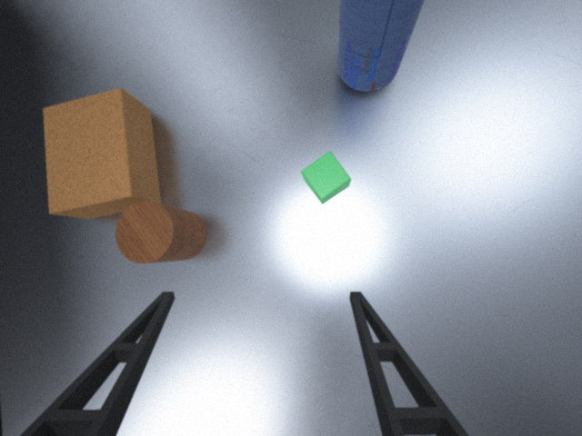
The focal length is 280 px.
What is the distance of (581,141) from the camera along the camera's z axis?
223 millimetres

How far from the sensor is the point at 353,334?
0.231 meters

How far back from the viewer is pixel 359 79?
0.231 m

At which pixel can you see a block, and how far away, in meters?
(326, 177), 0.219 meters

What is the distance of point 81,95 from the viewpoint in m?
0.293

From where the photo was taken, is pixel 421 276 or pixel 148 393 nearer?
pixel 421 276

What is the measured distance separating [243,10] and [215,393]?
1.171ft

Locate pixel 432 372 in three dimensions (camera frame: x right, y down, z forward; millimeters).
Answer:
(110, 121, 220)

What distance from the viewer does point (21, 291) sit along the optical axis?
278mm

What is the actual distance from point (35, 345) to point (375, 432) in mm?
317

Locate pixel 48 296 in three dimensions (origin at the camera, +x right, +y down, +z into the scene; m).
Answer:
(-0.235, 0.076, 0.274)

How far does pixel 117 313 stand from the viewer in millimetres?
262

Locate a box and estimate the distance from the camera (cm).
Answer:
(99, 155), 23.5 cm

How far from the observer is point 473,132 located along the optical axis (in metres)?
0.235

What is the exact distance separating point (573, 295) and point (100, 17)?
0.504m

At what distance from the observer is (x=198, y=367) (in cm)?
24.6

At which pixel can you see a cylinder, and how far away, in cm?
[159, 233], 20.4 cm

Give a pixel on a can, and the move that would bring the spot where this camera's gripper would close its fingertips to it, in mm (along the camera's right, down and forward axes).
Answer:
(374, 40), offset (67, -150, 65)

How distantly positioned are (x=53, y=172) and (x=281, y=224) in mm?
199

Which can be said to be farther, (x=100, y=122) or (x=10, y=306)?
(x=10, y=306)

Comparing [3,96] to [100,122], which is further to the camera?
[3,96]
